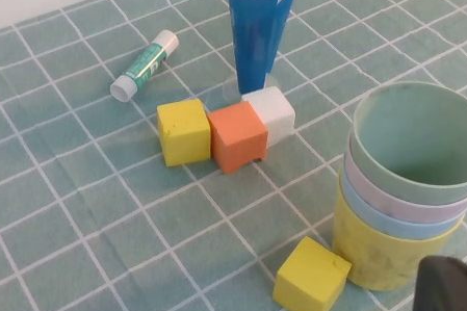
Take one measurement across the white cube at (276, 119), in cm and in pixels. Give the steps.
Real size ≈ 4.4 cm
Endpoints: (260, 89), (286, 137)
Size in pixels = √((286 - 260)² + (137 - 89)²) = 55 px
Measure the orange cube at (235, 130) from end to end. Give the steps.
Real size ≈ 4.6 cm
Endpoints: (227, 107), (247, 163)
Size in pixels = √((247 - 227)² + (163 - 107)²) = 59 px
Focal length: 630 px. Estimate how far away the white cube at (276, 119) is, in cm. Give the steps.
Depth = focal length × real size / size in pixels = 630 × 4.4 / 55 = 50.4 cm
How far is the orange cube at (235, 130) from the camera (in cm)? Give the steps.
Depth = focal length × real size / size in pixels = 630 × 4.6 / 59 = 49.1 cm
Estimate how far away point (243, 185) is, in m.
0.481
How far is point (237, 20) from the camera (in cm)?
47.5
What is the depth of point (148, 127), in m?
0.518
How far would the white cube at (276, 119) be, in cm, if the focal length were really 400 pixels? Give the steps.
Depth = focal length × real size / size in pixels = 400 × 4.4 / 55 = 32.0 cm
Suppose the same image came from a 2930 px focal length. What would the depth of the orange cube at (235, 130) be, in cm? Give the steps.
Depth = focal length × real size / size in pixels = 2930 × 4.6 / 59 = 228.4 cm
